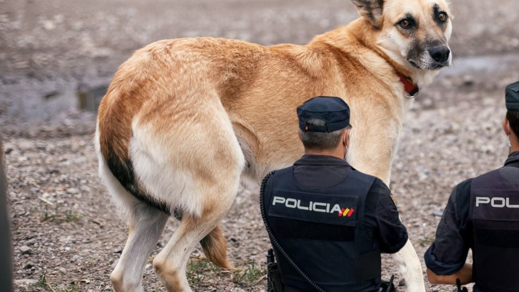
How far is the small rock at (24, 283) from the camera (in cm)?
893.0
